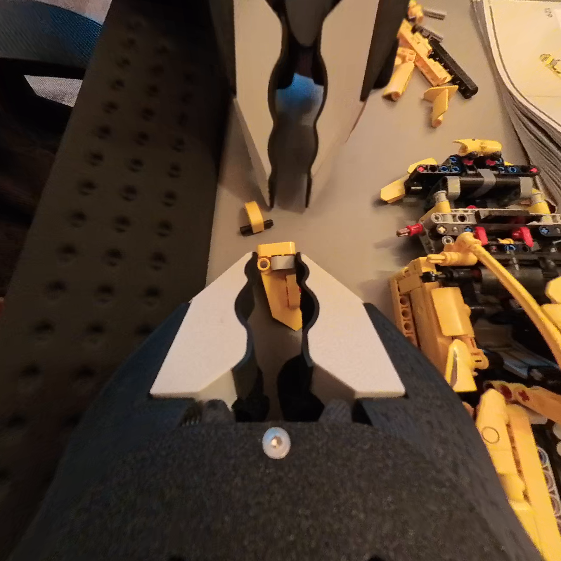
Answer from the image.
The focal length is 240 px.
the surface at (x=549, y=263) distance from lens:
12.2 centimetres
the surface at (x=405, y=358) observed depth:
7.2 centimetres
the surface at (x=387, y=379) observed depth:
6.6 centimetres
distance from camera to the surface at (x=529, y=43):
22.7 centimetres
